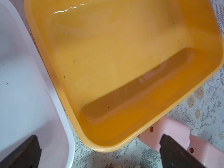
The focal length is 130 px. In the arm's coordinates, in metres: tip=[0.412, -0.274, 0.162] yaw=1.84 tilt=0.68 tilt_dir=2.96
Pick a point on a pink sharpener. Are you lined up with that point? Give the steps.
Pink sharpener: at (174, 132)
Going straight down, the gripper lands at: (76, 108)
Offset right in the picture ~ 0.148 m
Offset up in the picture ~ -0.035 m
Picture right, in the arm's axes = (cos(yaw), sin(yaw)) = (cos(1.84), sin(1.84)) = (-0.266, 0.964)
Picture up, in the arm's axes = (-sin(yaw), cos(yaw)) = (-0.964, -0.266)
Move = offset right * picture right + offset up * picture up = 0.148 * (-0.266, 0.964) + (-0.035) * (-0.964, -0.266) = (-0.006, 0.152) m
Goal = tip + move = (0.412, -0.274) + (-0.006, 0.152) = (0.406, -0.122) m
Distance to move = sqrt((-0.006)**2 + 0.152**2) = 0.152 m
Lined up (within 0.02 m)? 0.152 >= 0.02, so no
